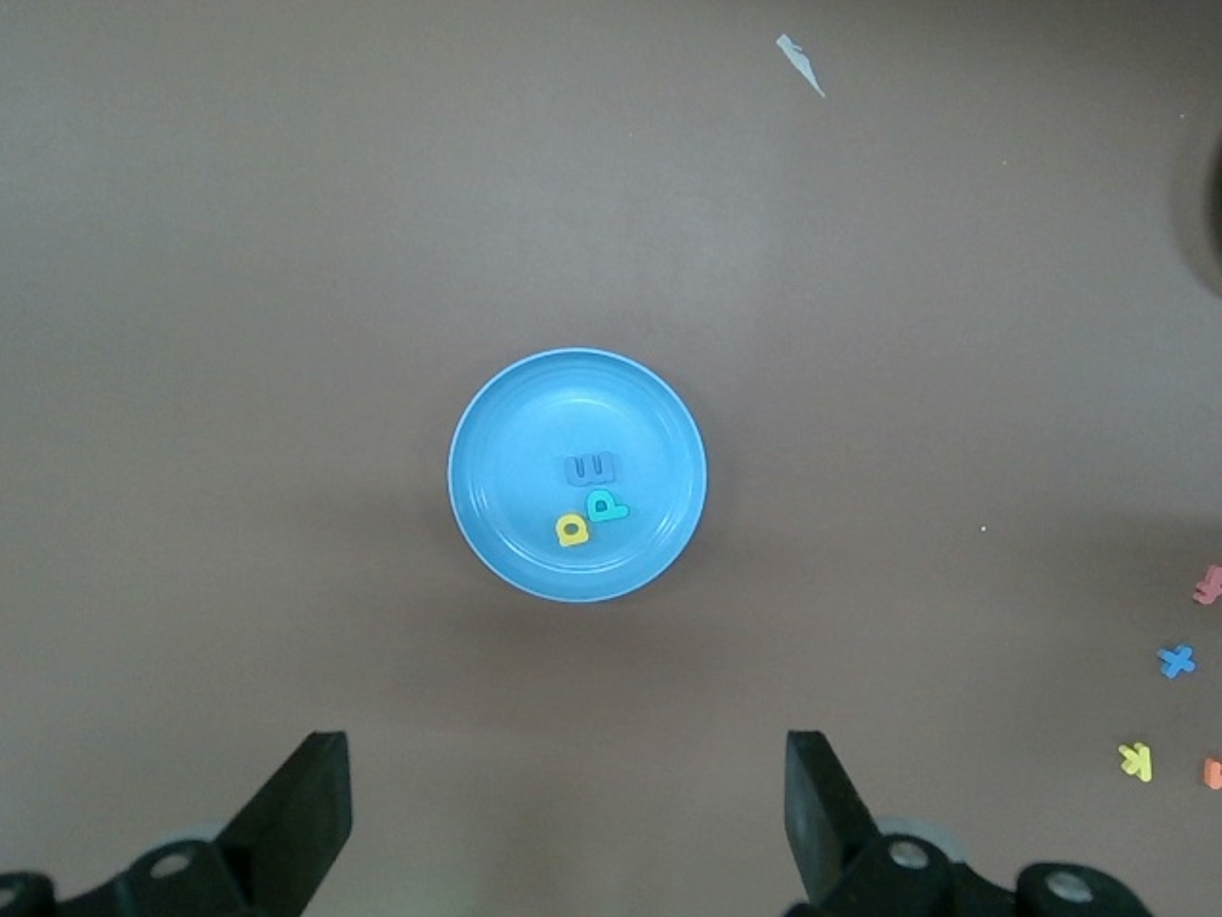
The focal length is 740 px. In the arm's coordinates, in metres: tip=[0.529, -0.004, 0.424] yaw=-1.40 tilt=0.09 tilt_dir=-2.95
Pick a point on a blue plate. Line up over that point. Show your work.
Blue plate: at (579, 476)
Spot straight below the gripper: (602, 447)
Error right in the picture ≈ -0.019 m
Error up in the picture ≈ -0.022 m
Picture right, in the arm's axes = (cos(yaw), sin(yaw)) = (cos(-1.40), sin(-1.40)) = (0.170, -0.985)
Picture up, in the arm's axes = (-sin(yaw), cos(yaw)) = (0.985, 0.170)
Move = error right × picture right + error up × picture up = -0.019 × (0.170, -0.985) + (-0.022) × (0.985, 0.170) = (-0.025, 0.015) m
New position = tip + move = (0.529, -0.004) + (-0.025, 0.015) = (0.504, 0.011) m
Length of the move = √((-0.025)² + 0.015²) = 0.029 m
Lined up before moving (within 0.02 m)? 0.029 ≥ 0.02, so no
